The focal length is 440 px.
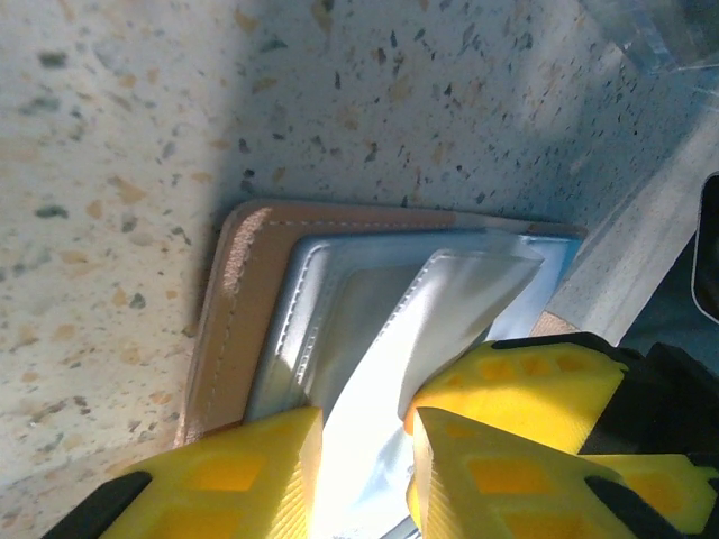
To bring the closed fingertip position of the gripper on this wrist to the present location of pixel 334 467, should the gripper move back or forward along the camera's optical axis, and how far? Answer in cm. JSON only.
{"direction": "forward", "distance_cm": 3.5}

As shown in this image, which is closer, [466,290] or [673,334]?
[466,290]

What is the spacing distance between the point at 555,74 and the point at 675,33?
0.036 meters

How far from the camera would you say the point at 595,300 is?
0.987 ft

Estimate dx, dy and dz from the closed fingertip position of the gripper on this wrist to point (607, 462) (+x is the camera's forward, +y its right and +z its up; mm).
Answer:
(7, 56, -10)

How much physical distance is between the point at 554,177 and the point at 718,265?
0.052 m

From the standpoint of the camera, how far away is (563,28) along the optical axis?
0.098 meters

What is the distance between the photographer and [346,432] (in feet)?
0.389

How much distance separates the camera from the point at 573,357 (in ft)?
0.447

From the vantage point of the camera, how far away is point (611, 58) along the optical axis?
12.3 centimetres

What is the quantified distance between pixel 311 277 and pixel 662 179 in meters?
0.256

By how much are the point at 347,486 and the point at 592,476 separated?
101 millimetres

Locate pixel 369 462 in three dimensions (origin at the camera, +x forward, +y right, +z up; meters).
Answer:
(0.145, 0.003, -0.064)

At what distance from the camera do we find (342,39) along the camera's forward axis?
0.201 feet

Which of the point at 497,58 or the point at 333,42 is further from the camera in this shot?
the point at 497,58

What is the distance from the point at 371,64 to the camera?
67mm

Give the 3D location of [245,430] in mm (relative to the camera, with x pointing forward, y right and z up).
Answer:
(77, -20, -28)

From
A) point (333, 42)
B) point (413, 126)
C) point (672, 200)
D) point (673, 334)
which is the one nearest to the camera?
point (333, 42)

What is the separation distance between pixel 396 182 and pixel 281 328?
3.6cm

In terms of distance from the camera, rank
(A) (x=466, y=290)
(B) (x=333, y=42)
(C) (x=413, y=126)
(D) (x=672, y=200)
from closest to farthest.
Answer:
(B) (x=333, y=42) < (C) (x=413, y=126) < (A) (x=466, y=290) < (D) (x=672, y=200)

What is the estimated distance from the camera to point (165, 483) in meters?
0.061

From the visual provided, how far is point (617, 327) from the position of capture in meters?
0.477

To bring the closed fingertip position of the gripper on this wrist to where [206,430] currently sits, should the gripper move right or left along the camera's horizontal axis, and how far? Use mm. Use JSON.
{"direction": "left", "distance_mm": 28}

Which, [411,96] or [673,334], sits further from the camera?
[673,334]

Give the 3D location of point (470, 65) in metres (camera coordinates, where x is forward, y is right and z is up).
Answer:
(0.083, 0.021, 0.039)

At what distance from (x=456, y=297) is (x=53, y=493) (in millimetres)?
94

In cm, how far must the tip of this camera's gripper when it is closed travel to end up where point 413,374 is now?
3.7
